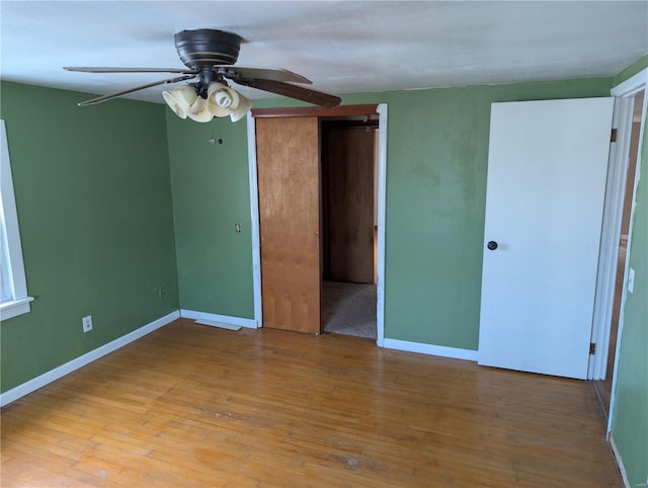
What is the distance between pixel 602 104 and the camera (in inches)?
107

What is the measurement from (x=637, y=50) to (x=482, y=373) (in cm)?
225

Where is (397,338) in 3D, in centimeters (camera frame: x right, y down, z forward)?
(62, 80, 365)

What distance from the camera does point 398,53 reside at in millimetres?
2111

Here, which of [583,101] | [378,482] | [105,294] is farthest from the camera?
[105,294]

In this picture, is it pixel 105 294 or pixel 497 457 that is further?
pixel 105 294

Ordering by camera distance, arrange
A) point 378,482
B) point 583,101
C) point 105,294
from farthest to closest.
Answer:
point 105,294
point 583,101
point 378,482

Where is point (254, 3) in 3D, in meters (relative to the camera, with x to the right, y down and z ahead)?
(-0.23, -0.80, 1.42)

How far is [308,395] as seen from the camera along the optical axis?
9.67 feet

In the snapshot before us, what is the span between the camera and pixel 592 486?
2.10m

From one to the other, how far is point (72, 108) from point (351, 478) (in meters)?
3.09

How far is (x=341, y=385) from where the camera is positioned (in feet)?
10.1

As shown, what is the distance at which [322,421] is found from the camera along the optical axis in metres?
2.64

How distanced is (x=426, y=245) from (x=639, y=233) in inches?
58.0

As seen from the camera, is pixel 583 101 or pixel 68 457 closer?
pixel 68 457

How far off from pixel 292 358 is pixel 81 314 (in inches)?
66.2

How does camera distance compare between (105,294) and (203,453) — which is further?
(105,294)

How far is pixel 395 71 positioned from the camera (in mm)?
2568

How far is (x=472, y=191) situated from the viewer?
10.6 feet

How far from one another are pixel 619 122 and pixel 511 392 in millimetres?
1912

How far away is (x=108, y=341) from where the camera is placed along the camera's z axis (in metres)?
3.60

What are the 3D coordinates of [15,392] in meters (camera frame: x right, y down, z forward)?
(-2.07, 1.00, 2.89)

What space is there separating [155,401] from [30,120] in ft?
6.74
